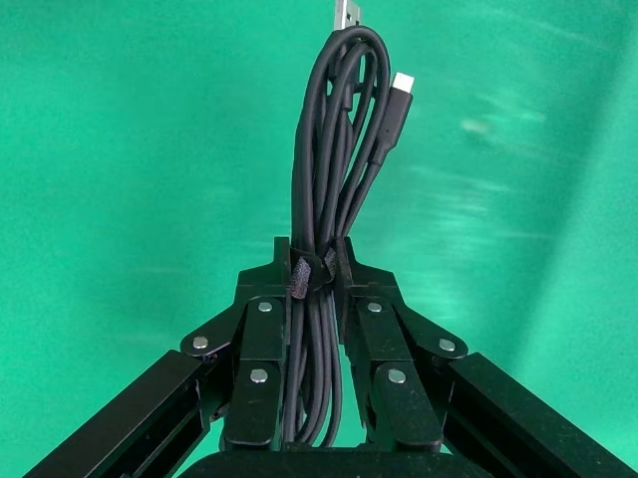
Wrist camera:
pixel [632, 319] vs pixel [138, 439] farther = Pixel [632, 319].
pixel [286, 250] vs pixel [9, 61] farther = Pixel [9, 61].
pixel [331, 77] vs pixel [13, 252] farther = Pixel [13, 252].
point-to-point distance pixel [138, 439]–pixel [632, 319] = 9.3in.
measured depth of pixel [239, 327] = 4.6in.
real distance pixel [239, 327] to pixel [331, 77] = 3.5in.
